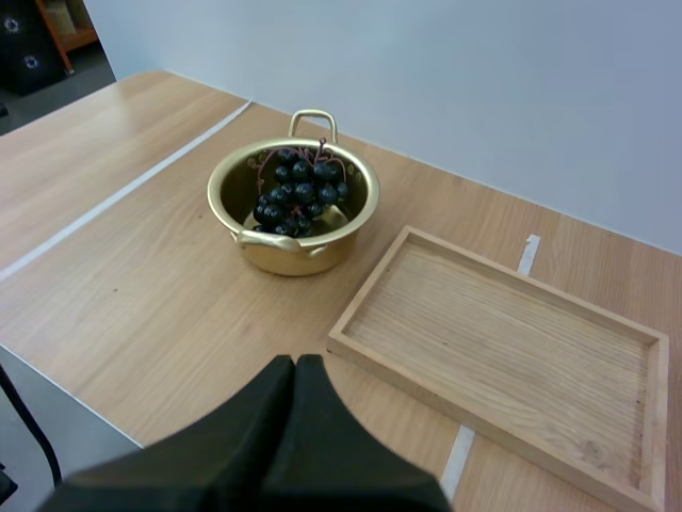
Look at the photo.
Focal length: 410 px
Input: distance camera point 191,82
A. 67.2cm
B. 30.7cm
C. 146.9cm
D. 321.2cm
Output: A. 67.2cm
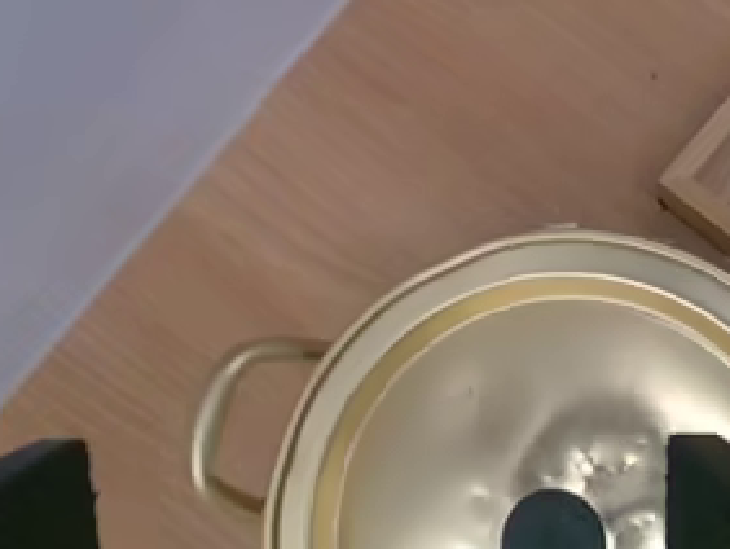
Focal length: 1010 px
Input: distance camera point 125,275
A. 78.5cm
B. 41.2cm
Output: B. 41.2cm
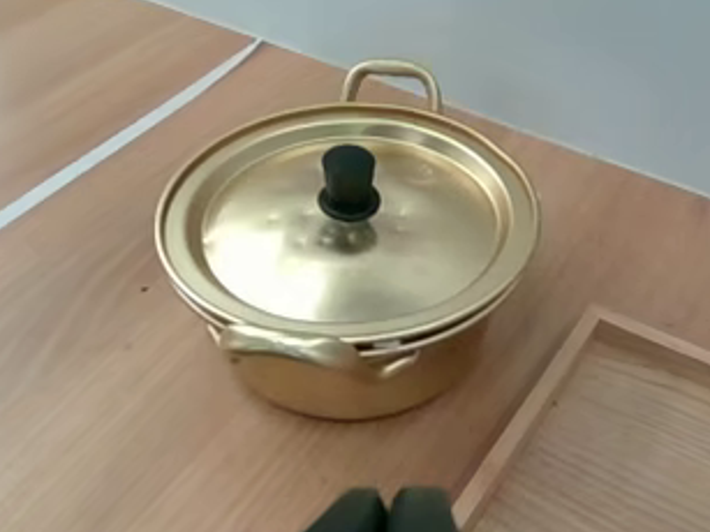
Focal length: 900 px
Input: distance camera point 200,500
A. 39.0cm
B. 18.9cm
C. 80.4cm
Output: A. 39.0cm
